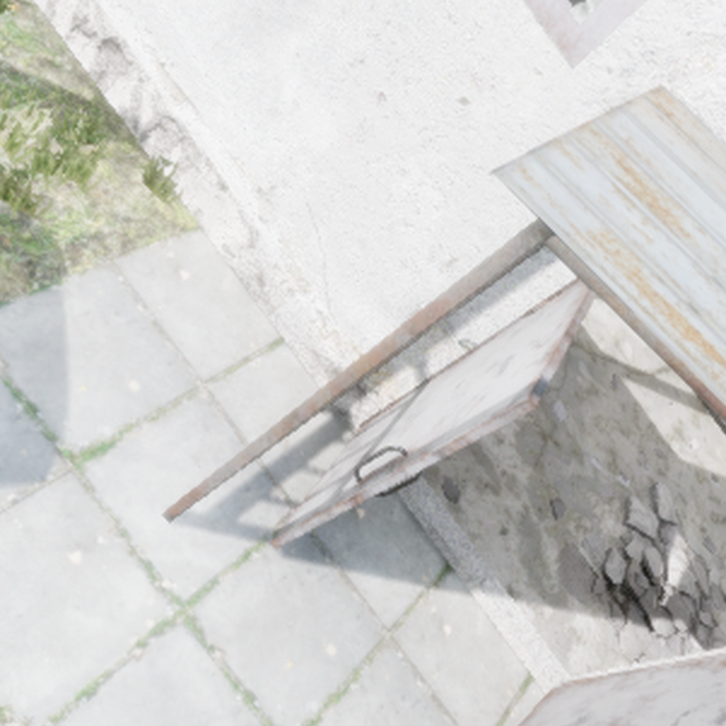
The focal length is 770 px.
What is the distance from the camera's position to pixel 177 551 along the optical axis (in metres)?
4.35

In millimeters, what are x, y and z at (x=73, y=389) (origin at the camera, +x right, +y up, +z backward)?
(-1655, -164, -4444)

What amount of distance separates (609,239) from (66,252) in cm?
359

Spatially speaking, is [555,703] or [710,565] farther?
[710,565]

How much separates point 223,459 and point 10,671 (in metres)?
1.67

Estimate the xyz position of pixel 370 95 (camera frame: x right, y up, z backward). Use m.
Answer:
(0.04, 1.44, -4.29)

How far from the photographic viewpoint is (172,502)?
4.47 metres

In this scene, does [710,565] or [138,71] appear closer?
[138,71]

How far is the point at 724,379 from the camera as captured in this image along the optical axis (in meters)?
2.18

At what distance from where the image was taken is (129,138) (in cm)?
552

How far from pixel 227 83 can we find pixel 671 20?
8.67 feet

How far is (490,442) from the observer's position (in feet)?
20.1

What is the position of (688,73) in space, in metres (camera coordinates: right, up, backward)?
(1.38, 1.22, -3.33)

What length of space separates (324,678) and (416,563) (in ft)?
3.61

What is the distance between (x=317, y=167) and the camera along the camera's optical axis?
15.5 feet

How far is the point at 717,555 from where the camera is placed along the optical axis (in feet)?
23.8

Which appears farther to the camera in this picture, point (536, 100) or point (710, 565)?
point (710, 565)

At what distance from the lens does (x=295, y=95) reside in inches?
181

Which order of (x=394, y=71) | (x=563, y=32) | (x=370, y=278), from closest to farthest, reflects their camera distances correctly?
(x=563, y=32) → (x=394, y=71) → (x=370, y=278)

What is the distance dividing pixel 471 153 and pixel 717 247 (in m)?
1.70

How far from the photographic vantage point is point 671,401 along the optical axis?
8.03 meters

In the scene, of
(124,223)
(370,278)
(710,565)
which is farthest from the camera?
(710,565)

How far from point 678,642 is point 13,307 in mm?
5713
